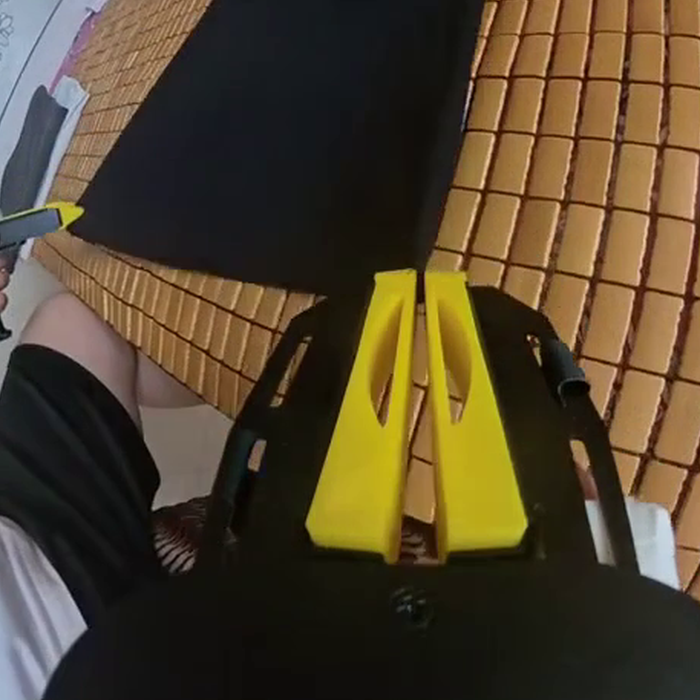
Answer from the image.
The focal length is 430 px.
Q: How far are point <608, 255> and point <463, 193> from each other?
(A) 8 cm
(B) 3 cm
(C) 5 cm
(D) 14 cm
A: A
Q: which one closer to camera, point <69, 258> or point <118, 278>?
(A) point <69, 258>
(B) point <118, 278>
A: B
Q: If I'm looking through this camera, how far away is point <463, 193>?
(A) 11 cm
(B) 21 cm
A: B
